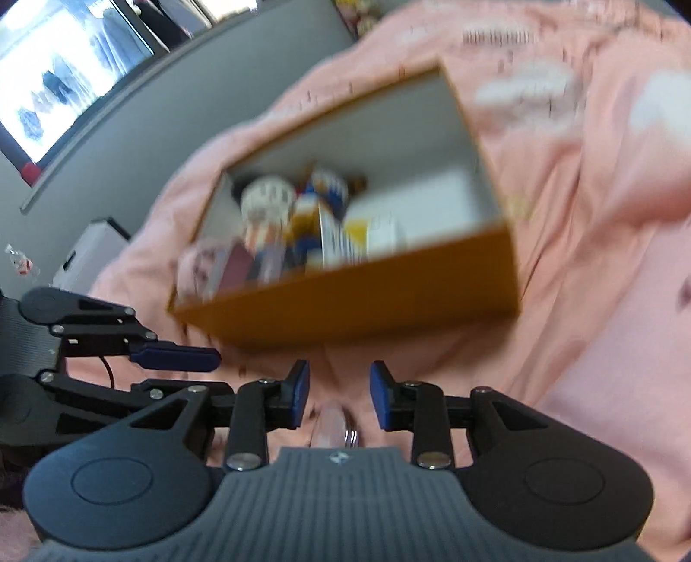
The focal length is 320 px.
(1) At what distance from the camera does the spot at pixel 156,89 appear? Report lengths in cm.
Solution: 106.3 centimetres
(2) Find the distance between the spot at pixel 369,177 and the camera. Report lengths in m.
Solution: 0.371 metres
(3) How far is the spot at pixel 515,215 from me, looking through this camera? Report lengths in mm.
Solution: 247 millimetres
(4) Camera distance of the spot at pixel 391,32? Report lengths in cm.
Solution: 73.0 centimetres
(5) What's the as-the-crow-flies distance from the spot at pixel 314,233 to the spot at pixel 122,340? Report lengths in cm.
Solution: 20.2 centimetres
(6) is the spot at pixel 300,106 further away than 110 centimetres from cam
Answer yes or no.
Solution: no
